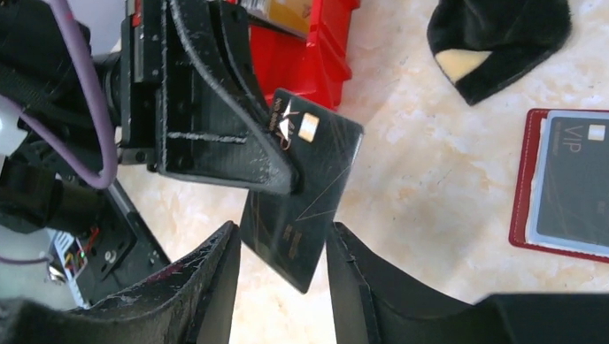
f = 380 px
How far does the spot at (173, 49) sit from the spot at (150, 118)?
[A] 15 millimetres
[B] 41 millimetres
[C] 25 millimetres
=> [B] 41 millimetres
Measure the spot at (33, 290) to the spot at (558, 263), straight line.
[A] 81 millimetres
[B] 314 millimetres
[C] 619 millimetres
[D] 160 millimetres
=> [C] 619 millimetres
How much distance separates the camera from the spot at (17, 227)?
[A] 417 millimetres
[B] 873 millimetres
[C] 1828 millimetres
=> [A] 417 millimetres
Please compute the straight-line distance between the spot at (84, 262) and the spot at (487, 74).
[A] 502 millimetres
[B] 824 millimetres
[C] 1351 millimetres
=> [A] 502 millimetres
Compared with the spot at (173, 49), is the spot at (558, 263) closer to the camera?
[A] Yes
[B] No
=> [B] No
